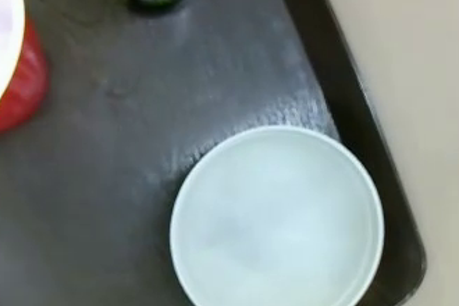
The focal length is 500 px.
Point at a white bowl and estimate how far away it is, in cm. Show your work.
Position in the image: (276, 228)
Endpoints: (170, 233), (383, 233)
Span in pixels = 383 - 170 = 213 px
True span ≈ 12.1 cm
Distance from the camera = focal length * true span / span in pixels = 500 * 12.1 / 213 = 28.4 cm
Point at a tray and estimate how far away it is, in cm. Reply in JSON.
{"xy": [38, 221], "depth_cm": 29.3}
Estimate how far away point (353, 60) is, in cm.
30.3
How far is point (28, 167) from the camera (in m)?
0.289
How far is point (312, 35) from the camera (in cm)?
31.0
